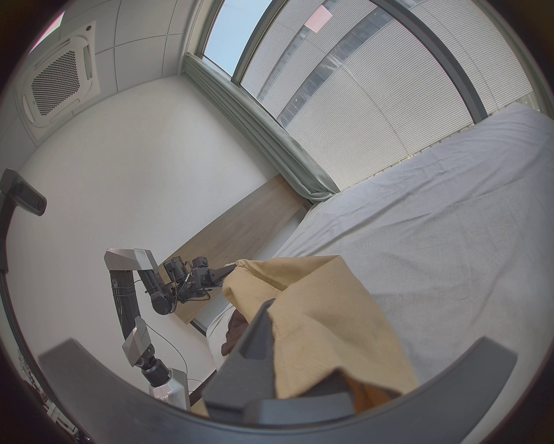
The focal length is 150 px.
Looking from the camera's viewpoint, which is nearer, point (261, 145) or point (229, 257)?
point (229, 257)

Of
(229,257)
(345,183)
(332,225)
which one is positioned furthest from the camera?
(345,183)

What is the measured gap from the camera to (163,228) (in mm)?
910

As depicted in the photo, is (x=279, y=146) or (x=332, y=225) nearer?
(x=332, y=225)

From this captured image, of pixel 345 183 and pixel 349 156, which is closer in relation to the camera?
pixel 349 156

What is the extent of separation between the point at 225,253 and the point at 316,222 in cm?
67.9

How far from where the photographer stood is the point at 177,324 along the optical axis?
0.74 metres

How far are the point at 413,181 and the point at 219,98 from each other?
185.3 cm

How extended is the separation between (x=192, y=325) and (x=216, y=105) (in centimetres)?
210.3

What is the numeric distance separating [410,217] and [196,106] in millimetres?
2043

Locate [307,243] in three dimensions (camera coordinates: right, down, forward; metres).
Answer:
(0.176, 0.124, 0.869)

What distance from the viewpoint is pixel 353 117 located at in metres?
0.92

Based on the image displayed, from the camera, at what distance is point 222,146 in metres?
1.31

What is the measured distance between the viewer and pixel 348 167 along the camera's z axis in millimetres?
1180

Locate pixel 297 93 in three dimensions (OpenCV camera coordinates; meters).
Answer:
(0.177, -1.095, 1.030)

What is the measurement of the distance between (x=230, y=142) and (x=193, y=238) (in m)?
1.02

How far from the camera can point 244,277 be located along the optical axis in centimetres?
27.2

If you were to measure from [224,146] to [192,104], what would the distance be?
70.8cm

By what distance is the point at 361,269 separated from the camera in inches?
16.40

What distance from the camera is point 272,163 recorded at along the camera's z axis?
1406 mm

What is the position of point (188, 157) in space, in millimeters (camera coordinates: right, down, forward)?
(-770, -564, 1127)

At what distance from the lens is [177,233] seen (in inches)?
37.34

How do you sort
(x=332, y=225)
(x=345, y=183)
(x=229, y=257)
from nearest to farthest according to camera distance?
(x=332, y=225) → (x=229, y=257) → (x=345, y=183)
